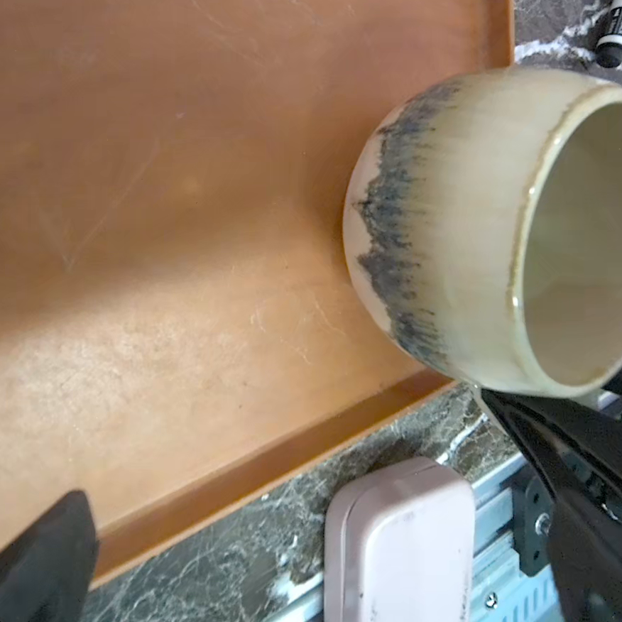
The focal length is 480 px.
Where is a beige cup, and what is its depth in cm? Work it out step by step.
Location: (450, 226)
Edge pixels: (488, 388), (530, 67)
Span in pixels = sqrt((530 - 488)^2 + (388 - 67)^2) = 324 px
Real span ≈ 8.8 cm
Depth = focal length * real span / span in pixels = 480 * 8.8 / 324 = 13.0 cm
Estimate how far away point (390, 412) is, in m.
0.213
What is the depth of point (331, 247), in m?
0.194
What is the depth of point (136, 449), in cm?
16.4
